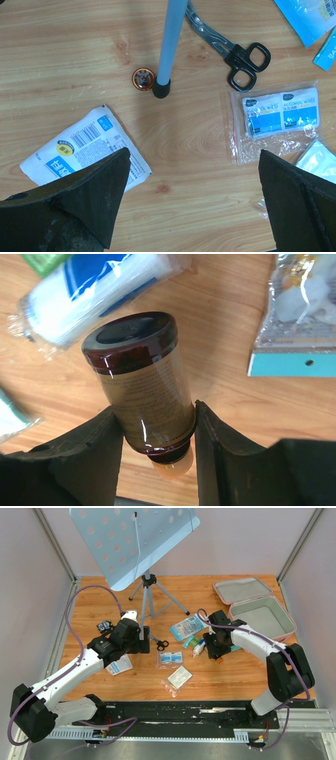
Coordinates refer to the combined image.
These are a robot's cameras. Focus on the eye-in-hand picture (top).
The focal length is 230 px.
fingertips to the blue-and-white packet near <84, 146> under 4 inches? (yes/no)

No.

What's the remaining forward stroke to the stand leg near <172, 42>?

3.5 inches.

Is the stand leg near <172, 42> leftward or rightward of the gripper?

Left.

